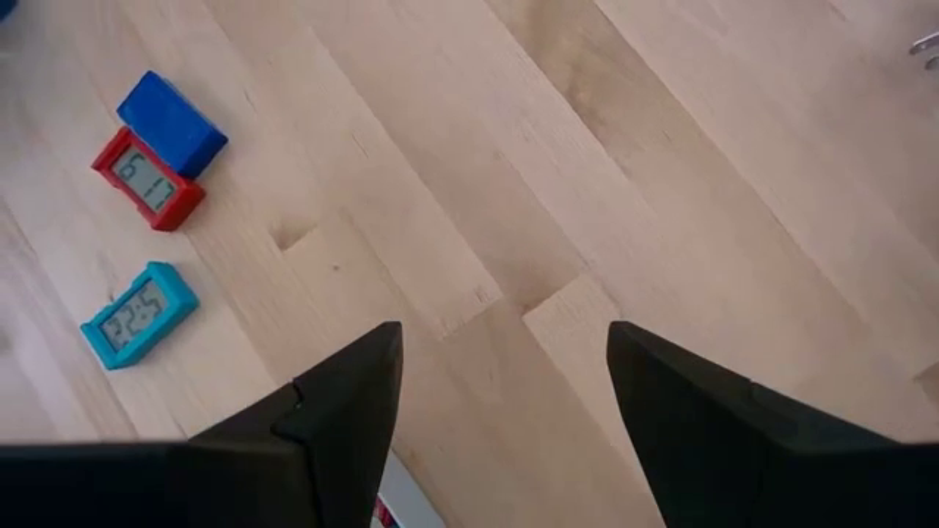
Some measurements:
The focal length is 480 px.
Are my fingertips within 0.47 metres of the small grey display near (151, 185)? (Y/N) Y
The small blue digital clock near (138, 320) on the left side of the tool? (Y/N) Y
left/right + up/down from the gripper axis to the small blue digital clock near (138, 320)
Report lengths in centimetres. left: 21.0 and down: 7.9
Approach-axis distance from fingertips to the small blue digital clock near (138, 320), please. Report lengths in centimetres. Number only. 15.9
